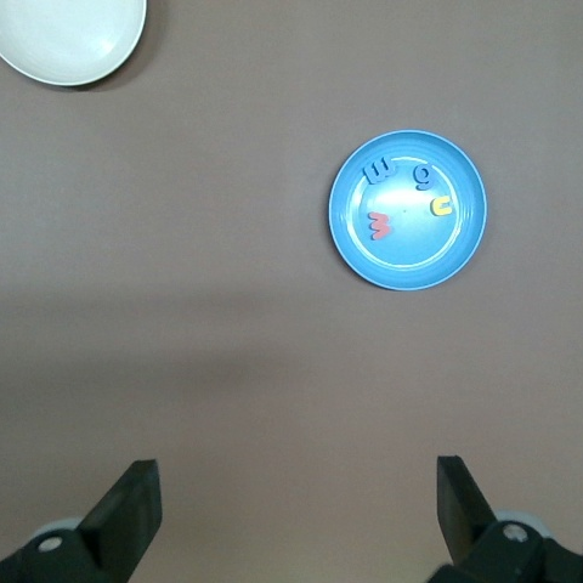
width of the sky blue plate in scene ... 19.7 centimeters
